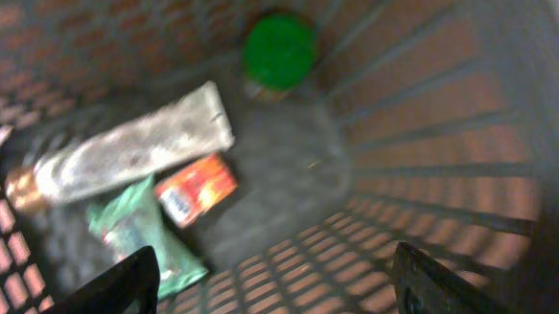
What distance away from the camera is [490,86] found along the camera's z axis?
0.184 metres

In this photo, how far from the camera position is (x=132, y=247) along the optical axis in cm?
31.5

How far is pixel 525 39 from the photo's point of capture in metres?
0.158

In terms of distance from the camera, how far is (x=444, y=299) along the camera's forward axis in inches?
2.70

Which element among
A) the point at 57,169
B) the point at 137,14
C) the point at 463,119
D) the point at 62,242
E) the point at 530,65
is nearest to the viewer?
the point at 530,65

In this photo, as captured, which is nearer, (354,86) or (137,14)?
(137,14)

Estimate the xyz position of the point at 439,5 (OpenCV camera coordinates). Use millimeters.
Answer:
(100, -95, 193)

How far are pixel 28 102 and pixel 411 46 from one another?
0.335 m

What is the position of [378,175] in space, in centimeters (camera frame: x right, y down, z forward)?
(10.5, 2.0, 33.3)

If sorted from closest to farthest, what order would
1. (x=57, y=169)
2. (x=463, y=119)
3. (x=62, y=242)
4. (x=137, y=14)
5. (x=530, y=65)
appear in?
(x=530, y=65), (x=463, y=119), (x=137, y=14), (x=57, y=169), (x=62, y=242)

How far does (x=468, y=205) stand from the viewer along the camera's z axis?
0.223 m

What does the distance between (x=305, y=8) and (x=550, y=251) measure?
27.6 centimetres

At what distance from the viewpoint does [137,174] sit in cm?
32.8

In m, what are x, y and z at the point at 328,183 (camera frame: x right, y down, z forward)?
(0.060, 0.032, 0.382)

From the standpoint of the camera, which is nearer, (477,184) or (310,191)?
(477,184)

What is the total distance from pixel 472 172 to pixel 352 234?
13.0cm

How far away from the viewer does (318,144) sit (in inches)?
15.05

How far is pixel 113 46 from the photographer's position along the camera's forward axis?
263mm

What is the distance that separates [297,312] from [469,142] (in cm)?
17.2

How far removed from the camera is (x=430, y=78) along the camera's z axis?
224 millimetres

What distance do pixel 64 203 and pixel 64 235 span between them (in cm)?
3.4

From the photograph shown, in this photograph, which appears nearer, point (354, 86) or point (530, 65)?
point (530, 65)

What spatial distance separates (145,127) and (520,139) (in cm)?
30.8
